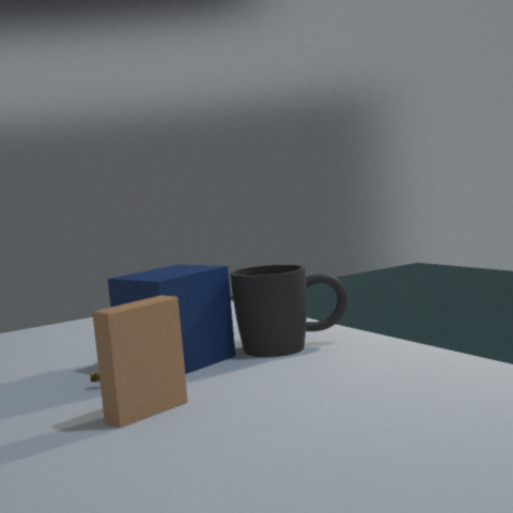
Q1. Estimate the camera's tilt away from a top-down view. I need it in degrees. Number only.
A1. 83

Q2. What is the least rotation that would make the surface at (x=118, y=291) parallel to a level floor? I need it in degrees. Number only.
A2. 90

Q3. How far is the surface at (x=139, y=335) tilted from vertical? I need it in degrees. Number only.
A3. 0

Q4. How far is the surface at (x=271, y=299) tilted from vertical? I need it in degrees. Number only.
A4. 2

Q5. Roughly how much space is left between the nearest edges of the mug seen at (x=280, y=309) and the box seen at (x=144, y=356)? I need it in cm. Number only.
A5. 12

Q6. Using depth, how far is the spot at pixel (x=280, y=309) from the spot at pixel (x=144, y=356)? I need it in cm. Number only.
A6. 18

